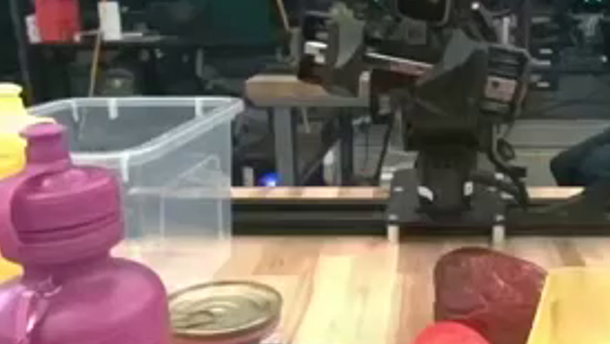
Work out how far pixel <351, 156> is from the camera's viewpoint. 2.89 meters
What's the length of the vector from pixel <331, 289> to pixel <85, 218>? 0.36 meters
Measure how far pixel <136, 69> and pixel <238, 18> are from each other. 0.60 meters
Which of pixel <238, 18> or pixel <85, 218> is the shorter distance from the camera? pixel <85, 218>
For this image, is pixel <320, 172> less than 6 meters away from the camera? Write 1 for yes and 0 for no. 1
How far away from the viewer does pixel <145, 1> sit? 4.05 meters
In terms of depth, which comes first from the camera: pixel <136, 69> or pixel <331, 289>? pixel <331, 289>
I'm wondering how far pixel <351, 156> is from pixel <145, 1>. 1.76 meters
